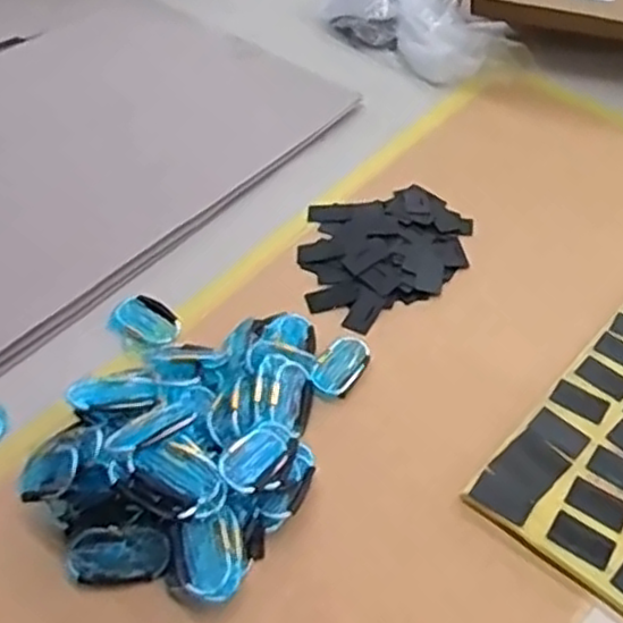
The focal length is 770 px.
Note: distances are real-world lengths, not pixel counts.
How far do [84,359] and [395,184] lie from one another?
0.33 meters

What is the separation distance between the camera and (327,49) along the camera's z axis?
0.94 m

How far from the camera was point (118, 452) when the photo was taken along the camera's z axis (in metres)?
0.49

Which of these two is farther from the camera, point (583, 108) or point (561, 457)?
point (583, 108)

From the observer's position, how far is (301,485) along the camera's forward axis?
524 millimetres

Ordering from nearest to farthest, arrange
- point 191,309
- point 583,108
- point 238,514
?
point 238,514 → point 191,309 → point 583,108

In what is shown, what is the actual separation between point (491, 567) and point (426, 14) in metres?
0.64

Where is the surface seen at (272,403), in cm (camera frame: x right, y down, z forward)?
(-2.4, 6.5, 56.7)

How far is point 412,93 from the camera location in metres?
0.87

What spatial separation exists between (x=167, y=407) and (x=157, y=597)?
0.11 metres

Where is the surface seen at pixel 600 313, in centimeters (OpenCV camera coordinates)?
(24.9, 0.2, 62.6)

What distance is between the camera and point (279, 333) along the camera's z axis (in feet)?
2.01

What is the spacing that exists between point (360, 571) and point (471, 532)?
0.08 meters

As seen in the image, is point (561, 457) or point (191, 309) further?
point (191, 309)

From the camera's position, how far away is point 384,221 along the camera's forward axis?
0.70 m

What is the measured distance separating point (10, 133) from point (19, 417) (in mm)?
402

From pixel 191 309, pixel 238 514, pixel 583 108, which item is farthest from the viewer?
pixel 583 108

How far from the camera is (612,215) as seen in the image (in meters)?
0.72

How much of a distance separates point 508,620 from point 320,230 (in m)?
0.38

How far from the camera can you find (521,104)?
837 millimetres

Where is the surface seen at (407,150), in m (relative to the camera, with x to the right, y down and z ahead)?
(0.103, -0.169, 0.785)

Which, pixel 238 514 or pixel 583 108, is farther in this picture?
pixel 583 108

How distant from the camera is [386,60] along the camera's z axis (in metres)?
0.90
